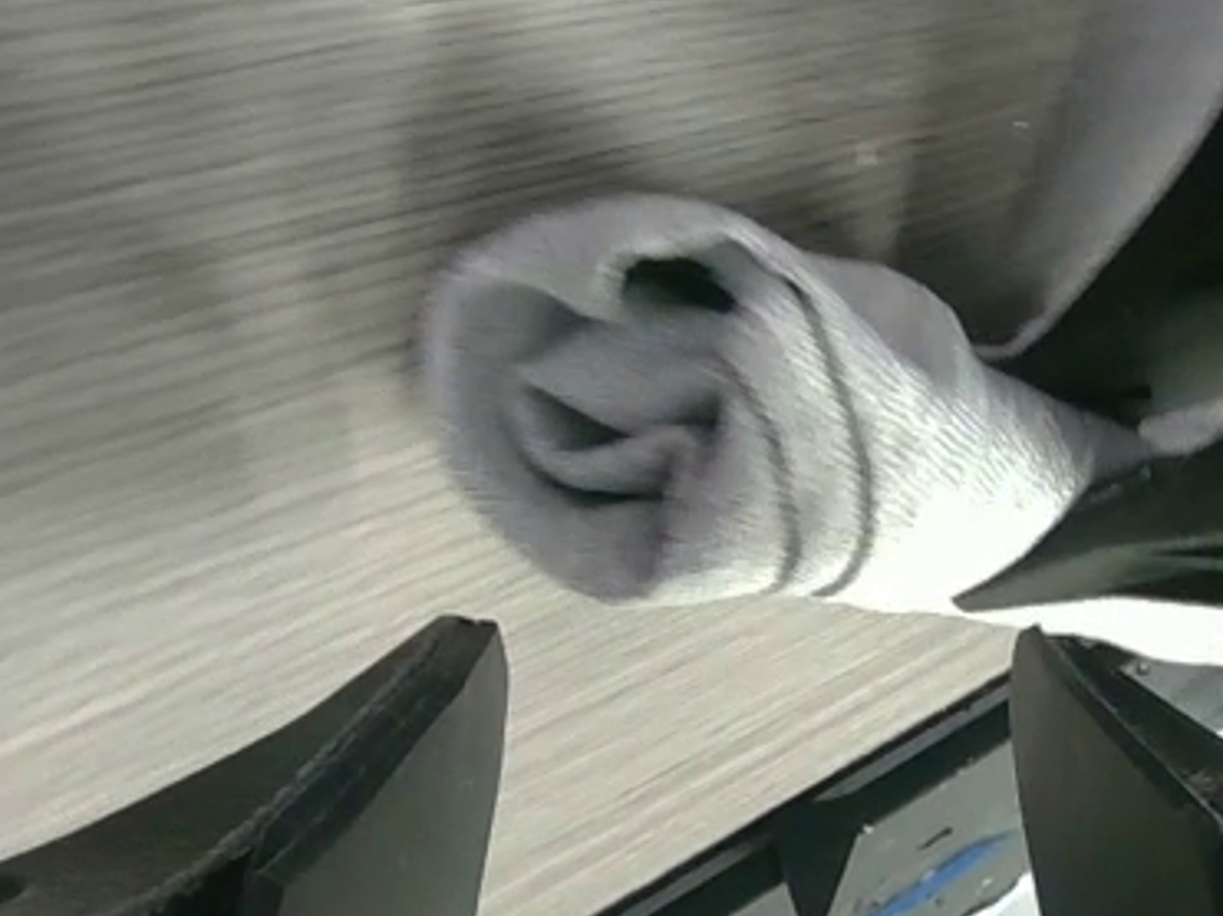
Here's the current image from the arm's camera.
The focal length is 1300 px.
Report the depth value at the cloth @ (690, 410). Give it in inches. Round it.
Looks like 7 inches.
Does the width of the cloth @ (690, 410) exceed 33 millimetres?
yes
